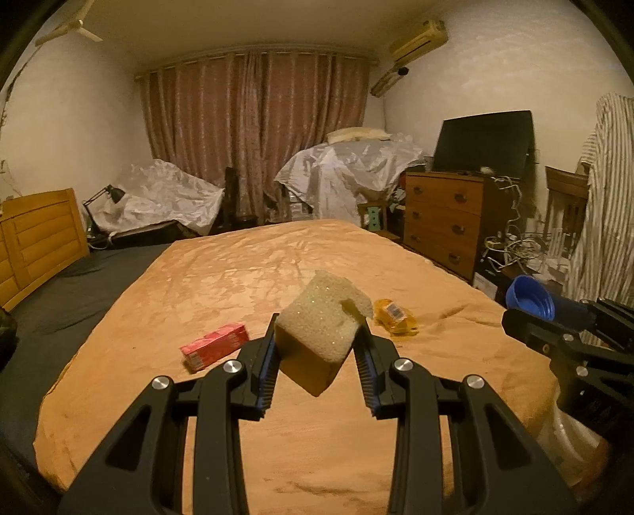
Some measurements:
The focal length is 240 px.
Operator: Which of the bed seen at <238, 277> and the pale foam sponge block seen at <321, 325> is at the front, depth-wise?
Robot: pale foam sponge block
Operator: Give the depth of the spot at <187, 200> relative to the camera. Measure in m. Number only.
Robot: 1.89
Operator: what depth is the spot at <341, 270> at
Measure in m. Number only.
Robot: 0.74
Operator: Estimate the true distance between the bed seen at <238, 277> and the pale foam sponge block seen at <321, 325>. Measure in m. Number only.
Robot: 0.71
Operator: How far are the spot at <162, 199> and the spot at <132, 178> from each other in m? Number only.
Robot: 0.44
